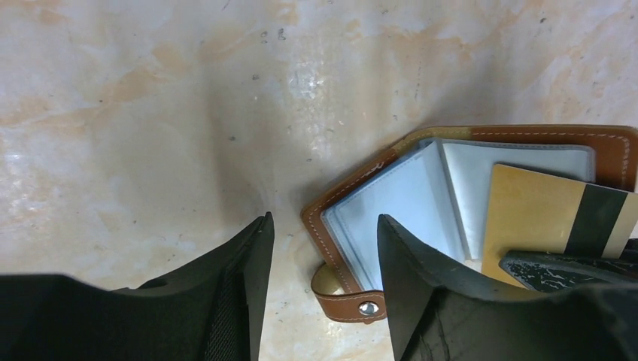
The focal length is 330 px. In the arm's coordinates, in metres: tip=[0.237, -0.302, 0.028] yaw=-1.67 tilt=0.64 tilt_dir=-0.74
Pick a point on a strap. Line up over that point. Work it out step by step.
Strap: pixel (339, 304)
Spot straight below the gripper: (316, 214)
Gap right in the image ≈ 0.005 m
Gap up in the image ≈ -0.043 m
Image right, in the arm's axes = (cos(yaw), sin(yaw)) = (cos(-1.67), sin(-1.67)) = (-0.099, -0.995)
Image up, in the arm's axes = (-sin(yaw), cos(yaw)) = (0.995, -0.099)
Move = gap right * image right + gap up * image up = 0.005 * (-0.099, -0.995) + (-0.043) * (0.995, -0.099) = (-0.043, -0.001) m
Goal = tip + move = (0.237, -0.302) + (-0.043, -0.001) = (0.194, -0.303) m
Distance to move = sqrt((-0.043)^2 + (-0.001)^2) = 0.043 m
Lined up already (within 0.02 m)? 0.043 >= 0.02, so no
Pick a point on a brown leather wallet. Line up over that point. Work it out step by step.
Brown leather wallet: pixel (612, 139)
Spot straight below the gripper: (316, 214)
Gap right in the image ≈ 0.097 m
Gap up in the image ≈ 0.043 m
Image right, in the arm's axes = (cos(yaw), sin(yaw)) = (cos(-1.67), sin(-1.67)) = (-0.099, -0.995)
Image up, in the arm's axes = (-sin(yaw), cos(yaw)) = (0.995, -0.099)
Move = gap right * image right + gap up * image up = 0.097 * (-0.099, -0.995) + 0.043 * (0.995, -0.099) = (0.033, -0.101) m
Goal = tip + move = (0.237, -0.302) + (0.033, -0.101) = (0.270, -0.403) m
Distance to move = sqrt(0.033^2 + (-0.101)^2) = 0.106 m
Lined up already (within 0.02 m)? 0.106 >= 0.02, so no
